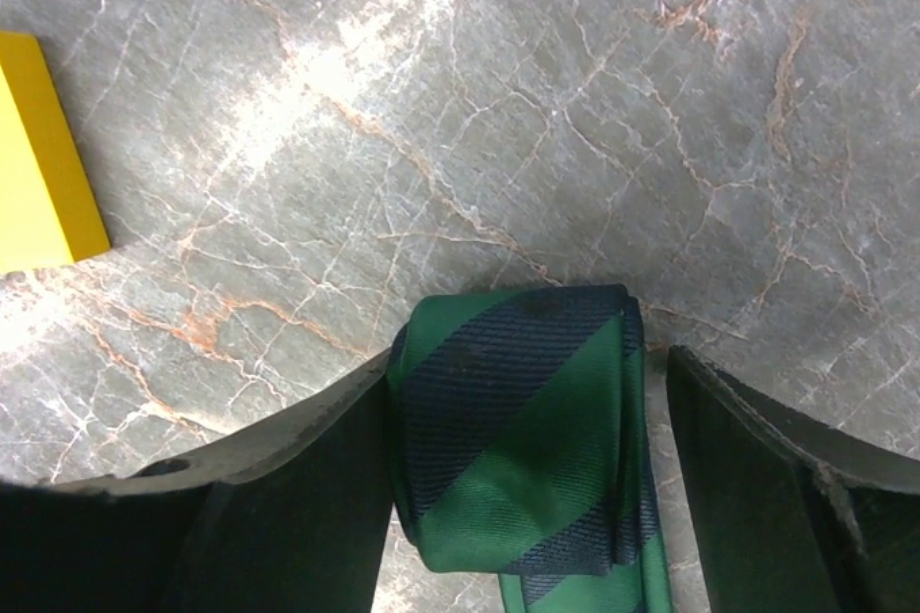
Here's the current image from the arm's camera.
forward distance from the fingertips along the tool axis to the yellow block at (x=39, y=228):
1 cm
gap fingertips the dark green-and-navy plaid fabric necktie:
4 cm
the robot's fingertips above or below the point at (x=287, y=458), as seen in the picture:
Above
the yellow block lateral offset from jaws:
Left: 11 cm
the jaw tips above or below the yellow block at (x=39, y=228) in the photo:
Below
